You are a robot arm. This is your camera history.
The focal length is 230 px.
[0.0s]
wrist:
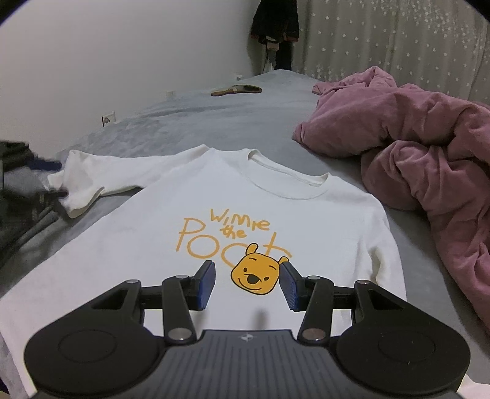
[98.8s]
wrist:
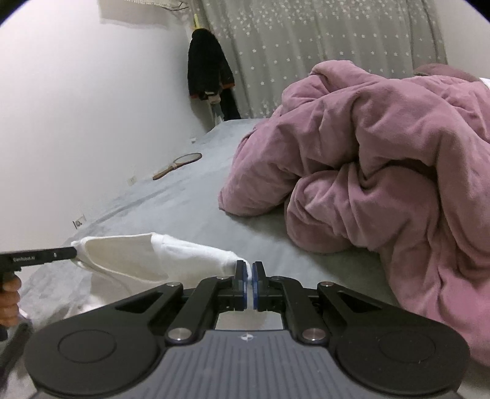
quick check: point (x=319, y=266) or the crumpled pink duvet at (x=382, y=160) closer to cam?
crumpled pink duvet at (x=382, y=160)
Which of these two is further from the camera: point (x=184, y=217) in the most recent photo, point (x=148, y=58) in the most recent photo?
point (x=148, y=58) in the most recent photo
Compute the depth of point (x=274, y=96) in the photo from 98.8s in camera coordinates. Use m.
2.102
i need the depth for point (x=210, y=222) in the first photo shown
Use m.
0.279
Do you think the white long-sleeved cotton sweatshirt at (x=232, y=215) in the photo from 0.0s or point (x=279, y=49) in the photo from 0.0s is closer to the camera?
white long-sleeved cotton sweatshirt at (x=232, y=215) in the photo from 0.0s
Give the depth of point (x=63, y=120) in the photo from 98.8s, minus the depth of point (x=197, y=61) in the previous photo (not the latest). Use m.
-0.490
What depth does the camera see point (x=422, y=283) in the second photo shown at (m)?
0.161
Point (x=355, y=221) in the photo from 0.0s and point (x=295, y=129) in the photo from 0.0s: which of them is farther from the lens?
point (x=295, y=129) in the photo from 0.0s
